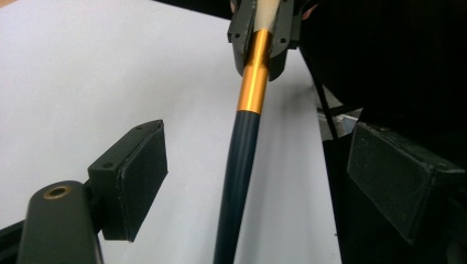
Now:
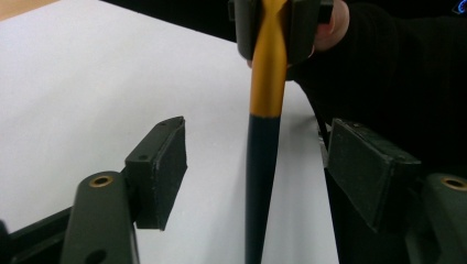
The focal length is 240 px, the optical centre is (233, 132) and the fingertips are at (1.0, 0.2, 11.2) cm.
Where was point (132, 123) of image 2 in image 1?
[133, 106]
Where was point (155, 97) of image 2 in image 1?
[154, 79]
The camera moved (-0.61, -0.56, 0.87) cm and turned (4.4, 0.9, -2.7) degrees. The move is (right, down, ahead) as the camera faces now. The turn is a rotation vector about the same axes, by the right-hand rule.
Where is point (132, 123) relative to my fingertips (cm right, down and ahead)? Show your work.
In image 1: (133, 106)
Lens distortion: small
Without the rotation = (133, 106) rotated by (-4.4, -0.9, 2.7) degrees = (130, 120)
Shift in y = 120 − 123 = -3 px, too small to triangulate
Depth ≈ 27.6 cm
Right of the camera = (x − centre x) × depth ÷ focal length = (132 − 233) × 27.6 ÷ 240 = -11.6 cm
Down from the camera = (y − centre y) × depth ÷ focal length = (123 − 132) × 27.6 ÷ 240 = -1.0 cm
From the fingertips = (right, down, depth) − fingertips = (-11.6, -1.0, 27.6) − (1.0, 0.2, 11.2) = (-12.6, -1.2, 16.4) cm
Between the fingers? no
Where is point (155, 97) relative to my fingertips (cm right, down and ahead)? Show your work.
In image 1: (154, 79)
Lens distortion: small
Without the rotation = (154, 79) rotated by (-4.4, -0.9, 2.7) degrees = (153, 94)
Shift in y = 94 − 97 = -3 px, too small to triangulate
Depth ≈ 31.8 cm
Right of the camera = (x − centre x) × depth ÷ focal length = (155 − 233) × 31.8 ÷ 240 = -10.3 cm
Down from the camera = (y − centre y) × depth ÷ focal length = (97 − 132) × 31.8 ÷ 240 = -4.6 cm
From the fingertips = (right, down, depth) − fingertips = (-10.3, -4.6, 31.8) − (1.0, 0.2, 11.2) = (-11.3, -4.8, 20.6) cm
Between the fingers? no
